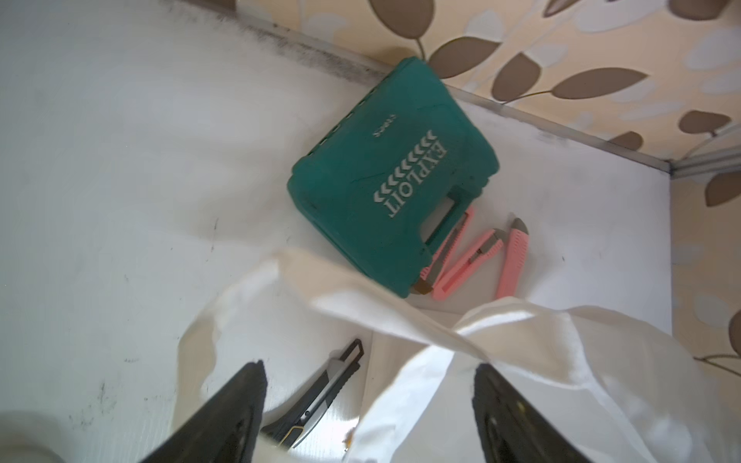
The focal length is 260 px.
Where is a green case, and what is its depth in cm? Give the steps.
Pixel: (405, 153)
Edges: (334, 245), (466, 117)
Size in pixels = sqrt((466 - 334)^2 + (245 - 117)^2) = 184 px
True size ≈ 23.9 cm
Depth = focal length * true size / size in pixels = 260 * 23.9 / 184 = 33.8 cm
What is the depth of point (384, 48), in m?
0.369
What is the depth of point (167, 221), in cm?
28.4
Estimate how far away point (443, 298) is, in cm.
37.6
